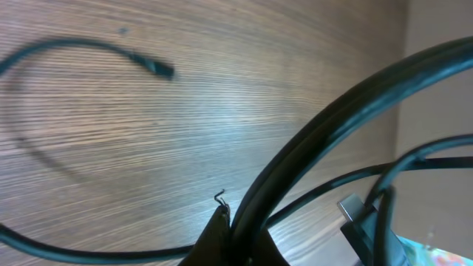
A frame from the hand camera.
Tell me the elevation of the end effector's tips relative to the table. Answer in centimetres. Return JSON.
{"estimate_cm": 15.3}
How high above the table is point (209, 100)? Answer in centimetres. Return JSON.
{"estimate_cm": 0.0}
